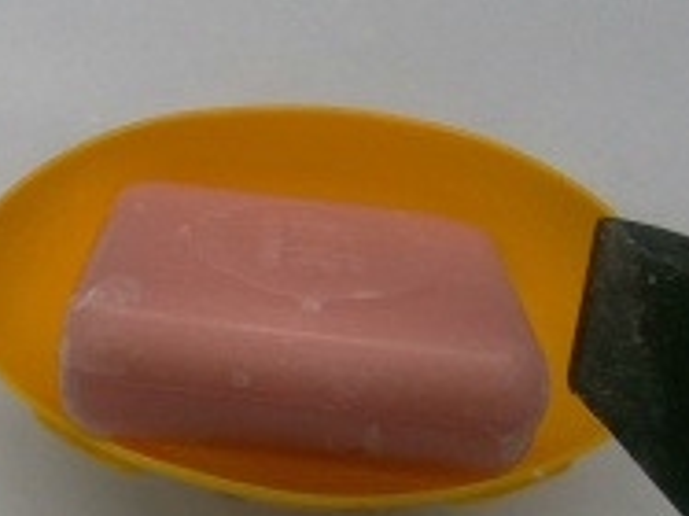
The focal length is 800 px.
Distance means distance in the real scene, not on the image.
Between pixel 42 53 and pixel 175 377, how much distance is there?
0.494ft

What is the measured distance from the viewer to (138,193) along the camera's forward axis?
146 mm

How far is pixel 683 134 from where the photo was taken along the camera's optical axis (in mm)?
237

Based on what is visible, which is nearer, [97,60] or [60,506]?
[60,506]

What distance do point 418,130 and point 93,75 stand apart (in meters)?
0.114

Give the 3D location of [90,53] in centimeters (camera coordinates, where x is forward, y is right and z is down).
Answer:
(23.1, -7.7, -6.2)

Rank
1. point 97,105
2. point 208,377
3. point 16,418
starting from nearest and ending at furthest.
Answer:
point 208,377, point 16,418, point 97,105

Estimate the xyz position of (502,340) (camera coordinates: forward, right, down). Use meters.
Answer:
(0.129, 0.023, 0.012)

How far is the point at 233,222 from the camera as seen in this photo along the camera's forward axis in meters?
0.142

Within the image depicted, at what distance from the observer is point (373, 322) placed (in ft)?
0.414

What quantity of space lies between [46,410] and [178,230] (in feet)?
0.125

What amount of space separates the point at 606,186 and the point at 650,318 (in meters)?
0.142

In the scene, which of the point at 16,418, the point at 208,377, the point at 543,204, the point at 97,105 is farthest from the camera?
the point at 97,105

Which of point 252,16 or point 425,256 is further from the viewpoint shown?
point 252,16

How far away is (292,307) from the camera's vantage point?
0.125 meters

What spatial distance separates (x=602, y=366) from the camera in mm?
101

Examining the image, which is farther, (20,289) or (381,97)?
(381,97)

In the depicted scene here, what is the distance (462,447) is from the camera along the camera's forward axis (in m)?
0.129

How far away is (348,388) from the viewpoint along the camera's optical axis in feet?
0.408

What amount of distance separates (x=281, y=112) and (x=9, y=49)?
4.64 inches

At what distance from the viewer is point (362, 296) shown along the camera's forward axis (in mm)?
130

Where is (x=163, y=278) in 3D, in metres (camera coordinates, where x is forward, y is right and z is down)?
(0.124, -0.029, 0.003)

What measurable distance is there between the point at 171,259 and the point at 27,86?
0.415 ft
